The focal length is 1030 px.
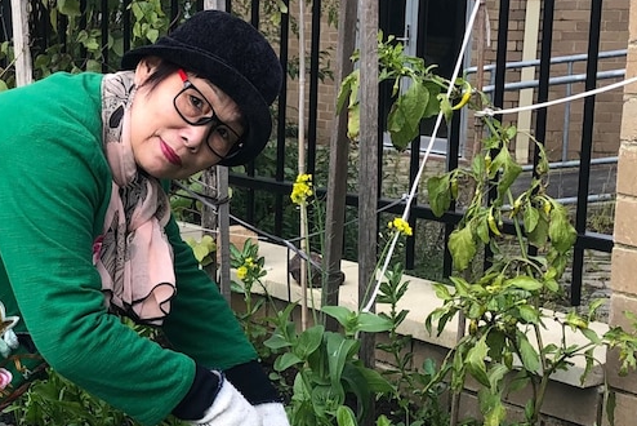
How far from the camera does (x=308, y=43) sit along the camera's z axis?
8.40m

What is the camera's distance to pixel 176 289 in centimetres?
221

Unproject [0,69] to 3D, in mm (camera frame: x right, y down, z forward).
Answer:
(-1273, -575, 4167)

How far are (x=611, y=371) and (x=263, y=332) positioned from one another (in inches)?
41.7

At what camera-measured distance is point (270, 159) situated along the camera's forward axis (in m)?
5.84

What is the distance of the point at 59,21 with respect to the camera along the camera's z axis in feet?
13.9

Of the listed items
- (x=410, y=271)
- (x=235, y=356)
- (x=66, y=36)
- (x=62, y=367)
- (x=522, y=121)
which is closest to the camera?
(x=62, y=367)

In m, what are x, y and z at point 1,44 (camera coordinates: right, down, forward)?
(-1.24, -0.66, 4.10)

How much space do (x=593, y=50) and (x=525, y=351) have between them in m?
0.92

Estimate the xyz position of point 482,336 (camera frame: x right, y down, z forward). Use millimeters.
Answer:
(397, 297, 2481)

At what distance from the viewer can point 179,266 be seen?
233cm

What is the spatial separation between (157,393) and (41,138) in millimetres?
498

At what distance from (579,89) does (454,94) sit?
24.4ft

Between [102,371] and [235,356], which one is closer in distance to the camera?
[102,371]

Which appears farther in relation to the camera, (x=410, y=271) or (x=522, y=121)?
(x=522, y=121)

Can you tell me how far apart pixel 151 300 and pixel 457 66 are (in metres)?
0.93

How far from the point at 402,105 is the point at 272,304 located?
977 mm

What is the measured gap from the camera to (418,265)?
5.52 meters

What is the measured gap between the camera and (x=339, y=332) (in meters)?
2.94

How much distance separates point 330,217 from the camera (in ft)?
8.49

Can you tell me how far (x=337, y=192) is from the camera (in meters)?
2.57

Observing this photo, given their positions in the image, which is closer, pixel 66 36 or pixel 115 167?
pixel 115 167

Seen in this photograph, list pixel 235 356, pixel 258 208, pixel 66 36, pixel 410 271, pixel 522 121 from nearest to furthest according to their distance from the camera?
pixel 235 356, pixel 410 271, pixel 66 36, pixel 258 208, pixel 522 121
